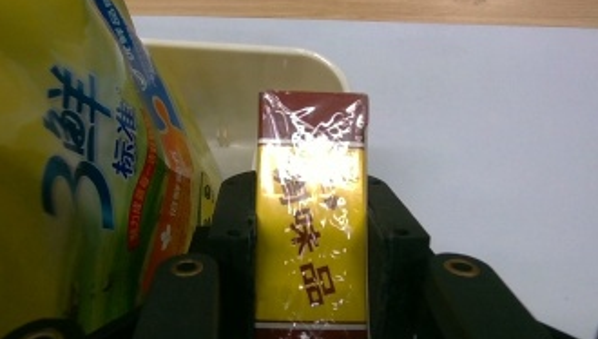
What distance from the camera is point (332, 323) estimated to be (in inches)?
3.28

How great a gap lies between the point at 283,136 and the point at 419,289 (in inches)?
1.66

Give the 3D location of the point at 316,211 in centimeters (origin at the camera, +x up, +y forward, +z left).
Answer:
(-0.9, 8.7, -0.4)

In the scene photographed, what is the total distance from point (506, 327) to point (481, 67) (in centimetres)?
24.3

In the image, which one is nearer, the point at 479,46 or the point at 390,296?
the point at 390,296

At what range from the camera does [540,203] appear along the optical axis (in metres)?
0.241

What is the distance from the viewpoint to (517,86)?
0.863 feet

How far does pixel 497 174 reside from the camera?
246 mm

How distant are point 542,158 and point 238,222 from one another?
0.232m

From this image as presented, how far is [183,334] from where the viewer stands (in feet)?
0.175

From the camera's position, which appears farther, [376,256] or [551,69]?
[551,69]

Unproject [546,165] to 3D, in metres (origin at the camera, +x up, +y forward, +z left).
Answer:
(0.002, 0.248, -0.147)

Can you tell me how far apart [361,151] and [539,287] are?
0.195m

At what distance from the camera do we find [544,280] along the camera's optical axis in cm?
22.9

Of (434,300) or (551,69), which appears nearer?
(434,300)

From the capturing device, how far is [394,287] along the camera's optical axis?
0.253ft

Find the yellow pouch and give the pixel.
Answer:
(9, 171)

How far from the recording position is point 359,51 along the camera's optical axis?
27.0cm
